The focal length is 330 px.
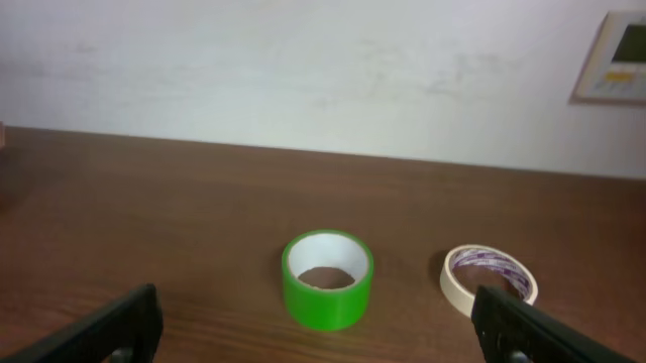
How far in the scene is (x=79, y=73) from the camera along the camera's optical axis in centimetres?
64.7

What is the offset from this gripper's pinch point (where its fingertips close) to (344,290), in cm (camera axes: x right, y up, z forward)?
(2.2, -6.2, 19.1)

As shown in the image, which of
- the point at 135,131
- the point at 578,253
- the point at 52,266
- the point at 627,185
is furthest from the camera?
the point at 135,131

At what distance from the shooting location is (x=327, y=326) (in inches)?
11.91

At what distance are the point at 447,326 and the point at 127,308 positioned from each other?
0.309 meters

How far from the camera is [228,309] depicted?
0.324 m

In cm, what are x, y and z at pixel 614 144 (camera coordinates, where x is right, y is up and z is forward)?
(50.8, 6.2, 56.1)

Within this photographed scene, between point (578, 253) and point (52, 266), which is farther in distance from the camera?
point (578, 253)

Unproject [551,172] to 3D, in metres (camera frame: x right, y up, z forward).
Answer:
(0.425, 0.014, 0.596)

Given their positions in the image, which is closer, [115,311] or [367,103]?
[115,311]

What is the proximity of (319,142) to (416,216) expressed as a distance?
255 millimetres

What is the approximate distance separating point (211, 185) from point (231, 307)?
253mm

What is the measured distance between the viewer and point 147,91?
2.113 ft

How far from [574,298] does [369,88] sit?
413mm

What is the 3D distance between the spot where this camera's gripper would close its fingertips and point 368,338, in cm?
23.7

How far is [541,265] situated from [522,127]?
0.281 metres

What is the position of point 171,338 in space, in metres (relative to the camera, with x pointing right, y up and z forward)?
(-0.135, -0.143, 0.295)

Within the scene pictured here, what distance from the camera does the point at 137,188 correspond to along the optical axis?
0.517 m

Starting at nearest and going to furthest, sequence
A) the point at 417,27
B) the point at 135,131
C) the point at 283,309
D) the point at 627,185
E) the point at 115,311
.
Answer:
the point at 115,311 < the point at 283,309 < the point at 417,27 < the point at 627,185 < the point at 135,131

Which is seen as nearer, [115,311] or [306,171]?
[115,311]

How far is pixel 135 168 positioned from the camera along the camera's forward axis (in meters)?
0.573

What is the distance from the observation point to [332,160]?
614 mm

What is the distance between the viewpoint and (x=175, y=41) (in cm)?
58.8

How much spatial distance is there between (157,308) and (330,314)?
8.83 inches

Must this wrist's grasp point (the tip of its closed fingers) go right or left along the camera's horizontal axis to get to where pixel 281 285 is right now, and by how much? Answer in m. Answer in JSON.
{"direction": "left", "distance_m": 0.042}

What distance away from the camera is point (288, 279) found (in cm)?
29.8

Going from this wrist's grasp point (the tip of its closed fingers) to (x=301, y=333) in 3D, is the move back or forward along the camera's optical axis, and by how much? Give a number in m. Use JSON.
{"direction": "forward", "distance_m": 0.209}
